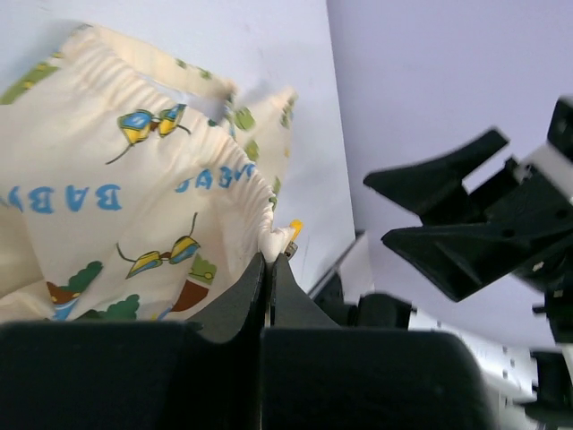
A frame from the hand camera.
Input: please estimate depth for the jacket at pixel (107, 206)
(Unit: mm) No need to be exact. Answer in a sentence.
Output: It's roughly 220 mm from the lens.
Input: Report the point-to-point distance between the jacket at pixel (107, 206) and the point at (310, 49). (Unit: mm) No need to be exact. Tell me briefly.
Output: Roughly 488 mm.
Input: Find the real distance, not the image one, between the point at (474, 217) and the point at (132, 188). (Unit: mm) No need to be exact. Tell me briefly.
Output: approx 265 mm
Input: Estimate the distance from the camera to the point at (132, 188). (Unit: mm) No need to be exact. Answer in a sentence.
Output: It's about 224 mm away.
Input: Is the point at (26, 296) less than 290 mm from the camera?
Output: Yes
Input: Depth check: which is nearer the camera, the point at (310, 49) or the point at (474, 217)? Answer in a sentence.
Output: Pretty sure it's the point at (474, 217).
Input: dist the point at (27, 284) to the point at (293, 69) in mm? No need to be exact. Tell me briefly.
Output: Estimated: 456 mm.
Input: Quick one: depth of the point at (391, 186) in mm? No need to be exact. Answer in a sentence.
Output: The point at (391, 186) sits about 304 mm away.
